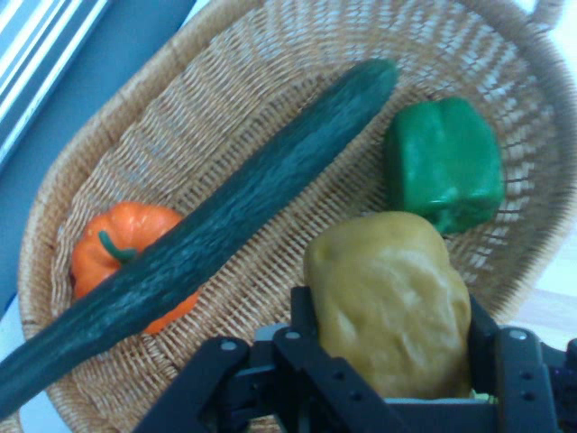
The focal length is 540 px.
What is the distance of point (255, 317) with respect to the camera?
1.184ft

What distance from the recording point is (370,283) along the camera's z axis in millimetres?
151

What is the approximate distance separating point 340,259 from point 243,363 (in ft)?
0.15

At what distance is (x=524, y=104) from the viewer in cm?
36.1

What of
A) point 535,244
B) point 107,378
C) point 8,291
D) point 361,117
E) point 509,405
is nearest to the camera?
point 509,405

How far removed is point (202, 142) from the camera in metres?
0.40

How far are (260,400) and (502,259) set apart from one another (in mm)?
241

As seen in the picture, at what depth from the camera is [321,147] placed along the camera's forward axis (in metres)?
0.34

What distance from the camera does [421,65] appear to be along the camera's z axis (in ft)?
1.34

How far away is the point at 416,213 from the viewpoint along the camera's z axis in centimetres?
32.3

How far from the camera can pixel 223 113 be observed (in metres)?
0.40

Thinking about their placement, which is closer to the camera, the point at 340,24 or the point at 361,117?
the point at 361,117

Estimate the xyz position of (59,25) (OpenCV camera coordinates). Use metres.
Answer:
(-0.216, -0.179, 0.517)

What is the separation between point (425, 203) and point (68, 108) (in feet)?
1.29

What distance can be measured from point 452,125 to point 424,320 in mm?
213

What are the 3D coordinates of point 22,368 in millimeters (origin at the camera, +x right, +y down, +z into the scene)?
(-121, 69, 250)

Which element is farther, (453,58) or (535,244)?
(453,58)

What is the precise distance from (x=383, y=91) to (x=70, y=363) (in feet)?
0.84

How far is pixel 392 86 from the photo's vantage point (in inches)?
15.15

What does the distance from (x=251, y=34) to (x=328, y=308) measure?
0.29m

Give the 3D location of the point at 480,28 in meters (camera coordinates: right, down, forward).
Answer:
(0.129, -0.126, 0.370)

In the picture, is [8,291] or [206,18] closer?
[206,18]

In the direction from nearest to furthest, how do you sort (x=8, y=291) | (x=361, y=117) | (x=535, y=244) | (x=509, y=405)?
(x=509, y=405) → (x=535, y=244) → (x=361, y=117) → (x=8, y=291)
